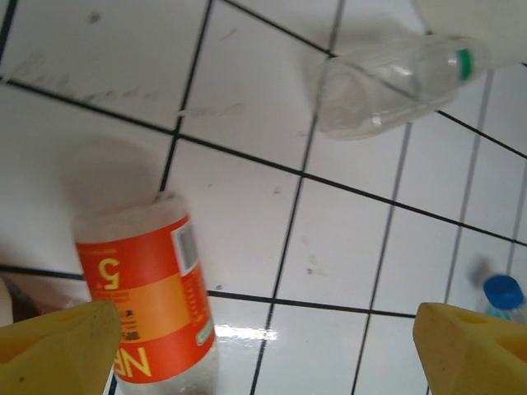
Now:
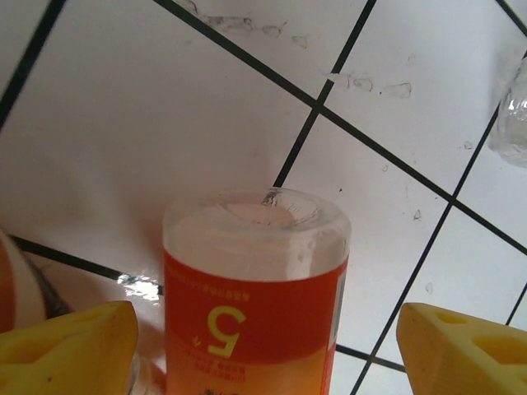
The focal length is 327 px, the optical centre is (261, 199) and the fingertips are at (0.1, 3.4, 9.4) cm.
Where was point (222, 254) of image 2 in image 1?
[99, 232]
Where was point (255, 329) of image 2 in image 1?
[125, 267]
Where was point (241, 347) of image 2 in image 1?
[122, 280]
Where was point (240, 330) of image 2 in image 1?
[118, 270]
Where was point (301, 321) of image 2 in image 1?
[152, 257]
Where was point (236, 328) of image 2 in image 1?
[116, 270]
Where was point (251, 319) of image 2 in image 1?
[121, 262]
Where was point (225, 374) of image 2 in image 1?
[118, 299]
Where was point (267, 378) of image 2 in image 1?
[143, 295]
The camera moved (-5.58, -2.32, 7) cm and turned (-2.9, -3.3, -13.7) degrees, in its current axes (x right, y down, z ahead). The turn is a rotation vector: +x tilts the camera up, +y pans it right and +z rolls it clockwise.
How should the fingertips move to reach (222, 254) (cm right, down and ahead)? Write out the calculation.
Match in image 1: (99, 232)
Lens distortion: small
Without the rotation = (99, 232) rotated by (2.9, 3.3, 13.7) degrees = (121, 179)
Parallax in x = 121 − 222 = -101 px
Pixels from centre = 121 − 261 = -140 px
Depth = (focal length × move right − pixels from centre × move ahead) / parallax = (327 × (-5.58) − (-140) × 7) / (-101) = (-1824.66 − (-980)) / (-101) = -844.66 / (-101) = 8.4 cm
Right of the camera = (x − centre x) × depth / focal length = (222 − 261) × 8.4 / 327 = -1.0 cm
Down from the camera = (y − centre y) × depth / focal length = (254 − 199) × 8.4 / 327 = 1.4 cm
From the fingertips = (right, down, depth) − fingertips = (-1.0, 1.4, 8.4) − (0.1, 3.4, 9.4) = (-1.1, -2.0, -1.0) cm
Is that point where the fingertips would close? no
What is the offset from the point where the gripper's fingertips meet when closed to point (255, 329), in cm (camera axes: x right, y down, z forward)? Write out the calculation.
Match in image 1: (125, 267)
Lens distortion: small
Without the rotation = (125, 267) rotated by (2.9, 3.3, 13.7) degrees = (137, 218)
Parallax in x = 137 − 255 = -118 px
Pixels from centre = 137 − 261 = -124 px
Depth = (focal length × move right − pixels from centre × move ahead) / parallax = (327 × (-5.58) − (-124) × 7) / (-118) = (-1824.66 − (-868)) / (-118) = -956.66 / (-118) = 8.1 cm
Right of the camera = (x − centre x) × depth / focal length = (255 − 261) × 8.1 / 327 = -0.1 cm
Down from the camera = (y − centre y) × depth / focal length = (329 − 199) × 8.1 / 327 = 3.2 cm
From the fingertips = (right, down, depth) − fingertips = (-0.1, 3.2, 8.1) − (0.1, 3.4, 9.4) = (-0.2, -0.2, -1.3) cm
Is that point where the fingertips would close? yes
